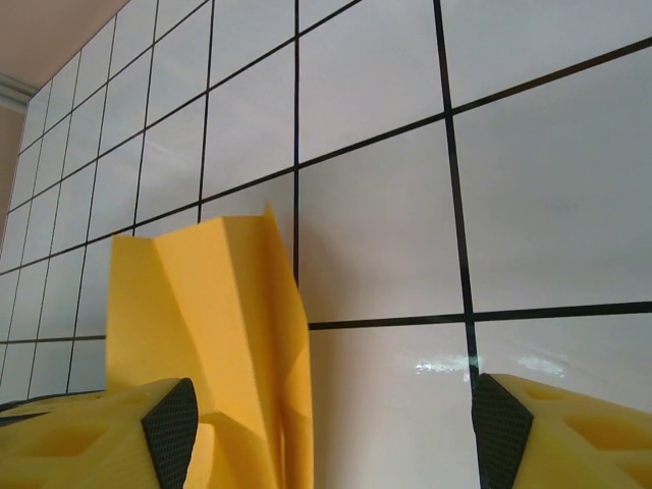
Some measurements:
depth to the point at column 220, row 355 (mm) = 194
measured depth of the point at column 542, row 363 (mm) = 156
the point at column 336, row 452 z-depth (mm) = 203
